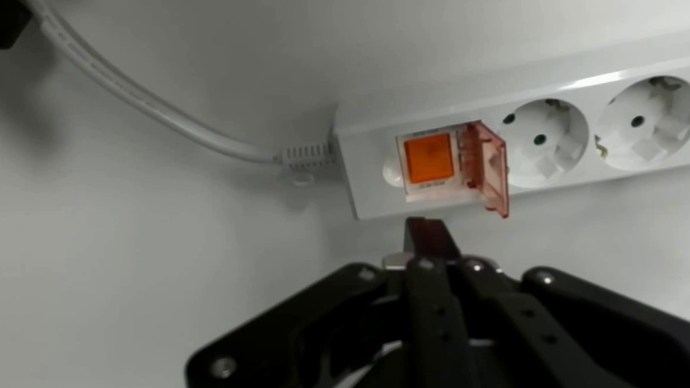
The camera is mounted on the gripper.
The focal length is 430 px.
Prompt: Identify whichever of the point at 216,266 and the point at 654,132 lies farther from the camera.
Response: point at 216,266

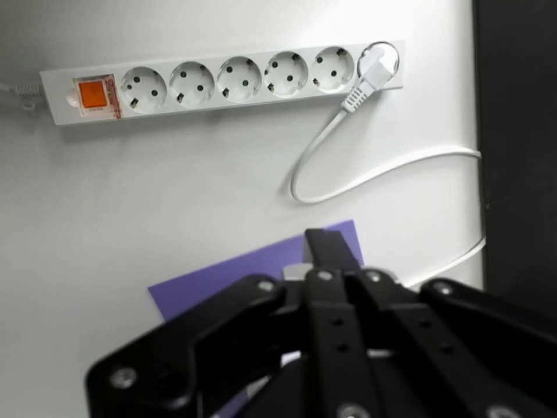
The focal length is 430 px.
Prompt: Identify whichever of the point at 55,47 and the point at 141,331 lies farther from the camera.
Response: point at 141,331

